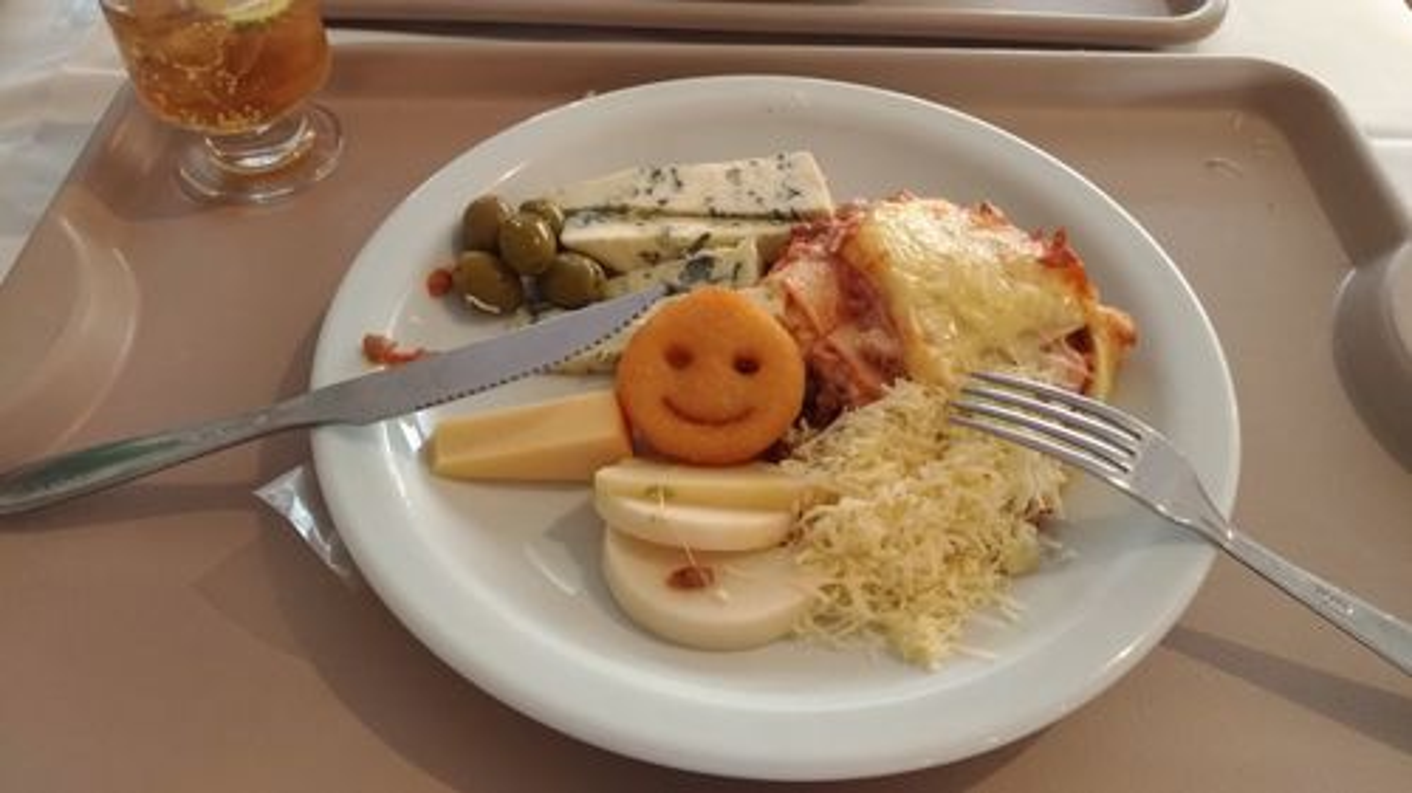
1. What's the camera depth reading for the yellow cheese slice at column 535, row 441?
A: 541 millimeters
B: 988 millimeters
A: 541 millimeters
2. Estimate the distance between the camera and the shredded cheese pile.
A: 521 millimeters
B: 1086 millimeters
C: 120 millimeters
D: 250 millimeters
A: 521 millimeters
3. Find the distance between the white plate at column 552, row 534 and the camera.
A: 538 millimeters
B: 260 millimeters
A: 538 millimeters
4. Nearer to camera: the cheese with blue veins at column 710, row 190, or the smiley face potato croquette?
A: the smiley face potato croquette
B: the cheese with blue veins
A: the smiley face potato croquette
